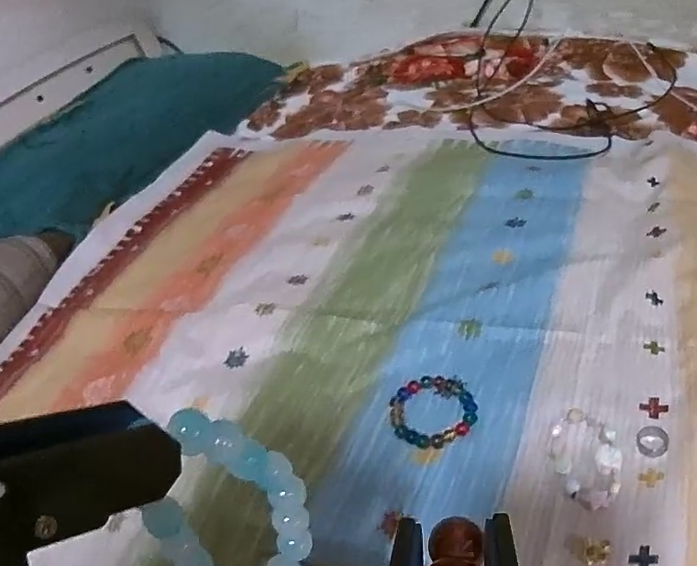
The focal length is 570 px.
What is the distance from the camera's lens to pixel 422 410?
377 millimetres

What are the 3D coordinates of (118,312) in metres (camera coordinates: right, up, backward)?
(-0.258, -0.022, -0.597)

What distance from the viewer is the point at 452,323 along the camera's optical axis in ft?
1.460

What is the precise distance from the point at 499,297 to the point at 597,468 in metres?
0.187

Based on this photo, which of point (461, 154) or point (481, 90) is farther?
point (481, 90)

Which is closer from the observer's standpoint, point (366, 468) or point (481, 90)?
point (366, 468)

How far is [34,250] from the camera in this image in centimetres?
70.2

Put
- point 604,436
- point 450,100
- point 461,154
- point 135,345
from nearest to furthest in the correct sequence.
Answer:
1. point 604,436
2. point 135,345
3. point 461,154
4. point 450,100

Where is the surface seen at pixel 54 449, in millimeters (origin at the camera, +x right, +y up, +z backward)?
(-63, -30, -103)

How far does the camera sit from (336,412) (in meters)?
0.394

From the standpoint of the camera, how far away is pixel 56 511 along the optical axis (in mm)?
94

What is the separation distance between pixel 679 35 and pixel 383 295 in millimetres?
765

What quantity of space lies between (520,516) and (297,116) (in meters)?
0.827

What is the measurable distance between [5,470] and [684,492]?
32.4 centimetres

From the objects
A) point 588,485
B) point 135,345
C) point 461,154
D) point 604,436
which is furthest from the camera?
point 461,154

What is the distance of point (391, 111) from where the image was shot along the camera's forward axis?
896mm

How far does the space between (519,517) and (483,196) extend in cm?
40.1

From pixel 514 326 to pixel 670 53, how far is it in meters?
0.688

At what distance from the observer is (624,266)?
45.1cm

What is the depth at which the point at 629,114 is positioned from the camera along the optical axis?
28.72 inches

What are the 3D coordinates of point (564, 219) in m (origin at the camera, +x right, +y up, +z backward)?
(0.213, 0.069, -0.539)

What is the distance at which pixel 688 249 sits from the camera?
1.495ft

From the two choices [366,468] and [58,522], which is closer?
[58,522]
